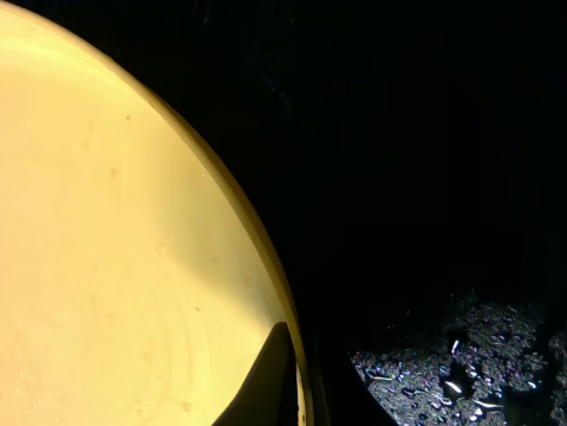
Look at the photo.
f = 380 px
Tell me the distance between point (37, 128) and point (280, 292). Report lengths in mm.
They're about 85 millimetres apart.
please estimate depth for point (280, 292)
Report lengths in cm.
Maybe 9.6 centimetres.
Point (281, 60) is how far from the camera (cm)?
Maybe 8.7 centimetres.
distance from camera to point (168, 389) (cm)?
Estimated at 11.9 centimetres.
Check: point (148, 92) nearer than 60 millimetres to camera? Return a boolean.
False
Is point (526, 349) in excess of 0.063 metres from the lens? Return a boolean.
True
